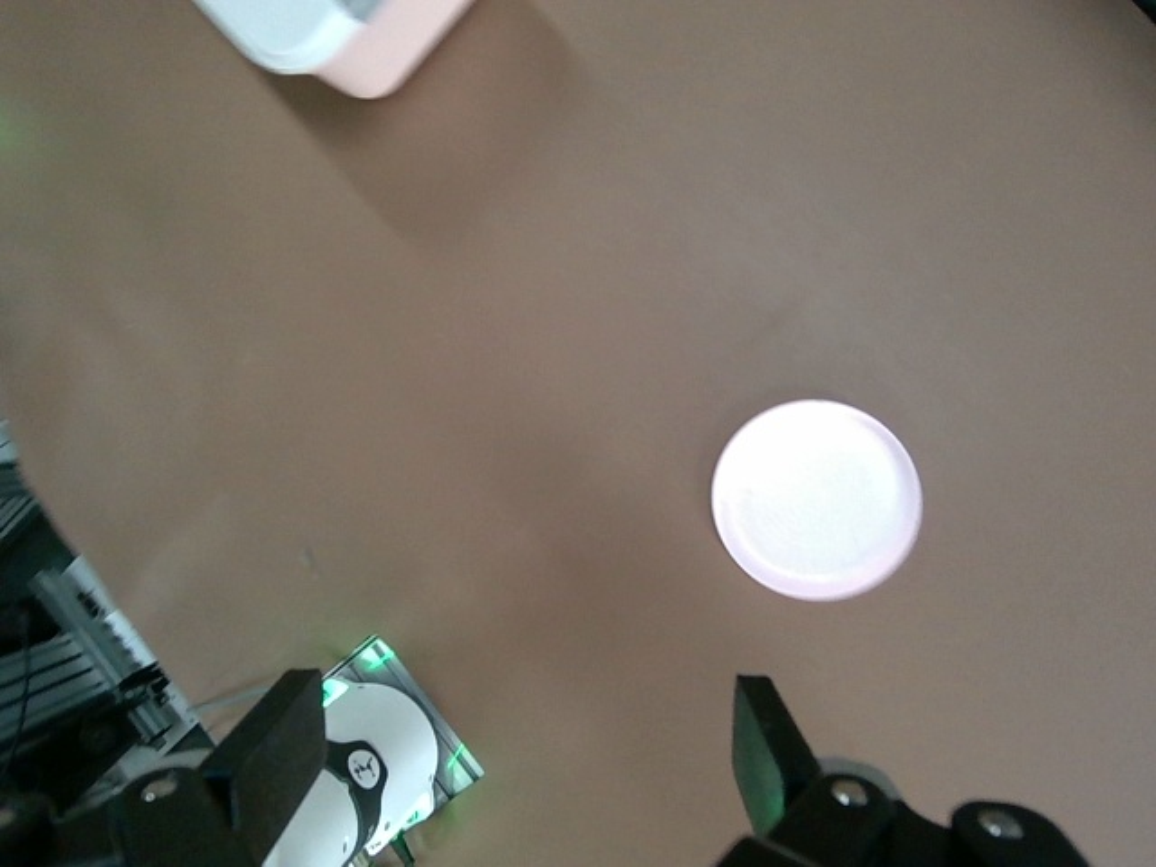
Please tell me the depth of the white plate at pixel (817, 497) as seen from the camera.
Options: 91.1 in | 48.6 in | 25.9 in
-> 25.9 in
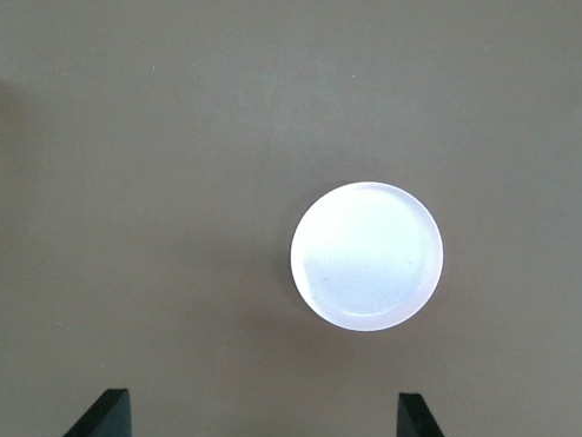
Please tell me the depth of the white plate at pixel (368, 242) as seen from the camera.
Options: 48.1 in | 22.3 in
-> 22.3 in
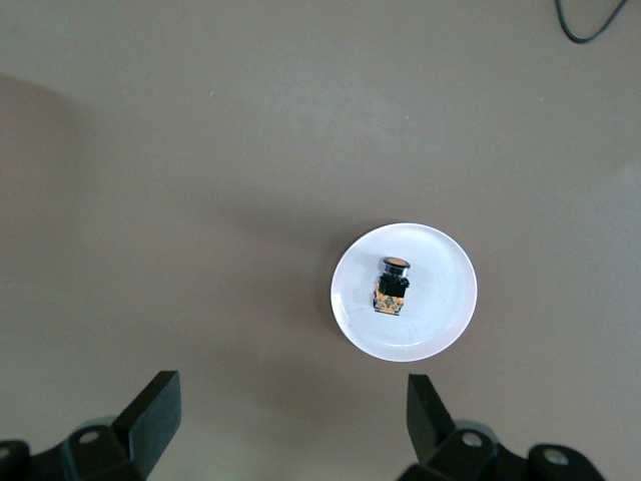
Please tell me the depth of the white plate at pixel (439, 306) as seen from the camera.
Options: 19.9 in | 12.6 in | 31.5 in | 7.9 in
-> 19.9 in
